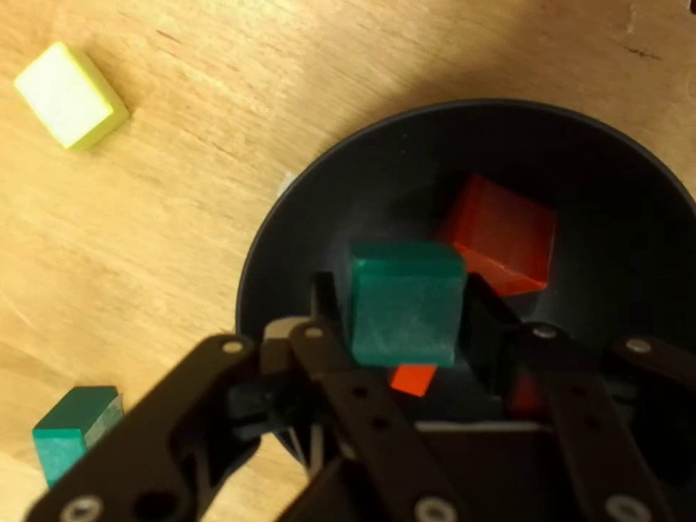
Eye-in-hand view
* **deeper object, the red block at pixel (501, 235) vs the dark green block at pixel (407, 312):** the red block
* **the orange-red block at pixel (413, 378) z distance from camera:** 24.0 centimetres
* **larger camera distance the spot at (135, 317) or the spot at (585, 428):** the spot at (135, 317)
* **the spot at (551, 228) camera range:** 23.2 centimetres
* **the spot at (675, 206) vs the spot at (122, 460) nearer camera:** the spot at (122, 460)
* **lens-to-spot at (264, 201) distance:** 25.3 centimetres
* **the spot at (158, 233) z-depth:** 26.1 centimetres
